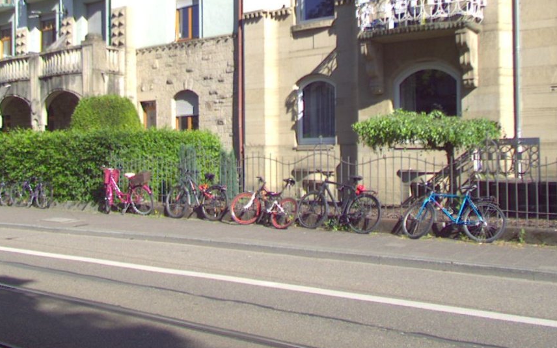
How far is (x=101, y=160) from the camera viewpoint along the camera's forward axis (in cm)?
1606

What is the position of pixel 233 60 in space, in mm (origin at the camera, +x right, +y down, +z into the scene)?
(-1507, -3611, 21024)

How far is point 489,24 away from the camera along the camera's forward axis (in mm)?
16405

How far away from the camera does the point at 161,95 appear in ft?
75.1

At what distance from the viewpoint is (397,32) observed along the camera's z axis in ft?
54.1

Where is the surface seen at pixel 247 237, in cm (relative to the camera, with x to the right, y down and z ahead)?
(-57, 109, 1166)

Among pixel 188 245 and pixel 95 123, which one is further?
pixel 95 123

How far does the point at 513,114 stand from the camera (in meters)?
16.5

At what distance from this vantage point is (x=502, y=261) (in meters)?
9.19

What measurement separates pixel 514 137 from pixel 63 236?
10.9 meters

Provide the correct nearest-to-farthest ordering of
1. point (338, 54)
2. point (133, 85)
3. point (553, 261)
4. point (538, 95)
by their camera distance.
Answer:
1. point (553, 261)
2. point (538, 95)
3. point (338, 54)
4. point (133, 85)

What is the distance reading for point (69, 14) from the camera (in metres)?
24.7

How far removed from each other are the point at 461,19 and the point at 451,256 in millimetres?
8968

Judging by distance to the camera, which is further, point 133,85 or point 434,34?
point 133,85

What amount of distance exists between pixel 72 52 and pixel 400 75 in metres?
11.7

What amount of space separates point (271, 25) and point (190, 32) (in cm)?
364

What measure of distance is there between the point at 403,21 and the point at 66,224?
31.0ft

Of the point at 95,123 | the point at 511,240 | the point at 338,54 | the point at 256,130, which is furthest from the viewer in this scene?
the point at 256,130

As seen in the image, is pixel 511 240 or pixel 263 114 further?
pixel 263 114

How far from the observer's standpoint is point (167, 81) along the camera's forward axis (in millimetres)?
22635

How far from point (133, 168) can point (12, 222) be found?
330 centimetres

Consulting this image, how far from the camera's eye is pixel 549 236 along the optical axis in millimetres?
10377

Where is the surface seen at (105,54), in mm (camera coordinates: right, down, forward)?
(-6191, -4118, 22461)
